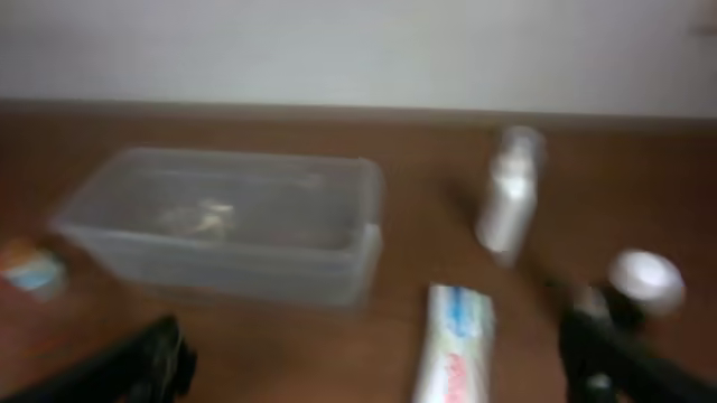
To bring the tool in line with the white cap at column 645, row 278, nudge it right.
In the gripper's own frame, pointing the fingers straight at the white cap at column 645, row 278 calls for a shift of 20 cm right and 8 cm down.
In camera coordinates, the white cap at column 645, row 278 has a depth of 25 cm.
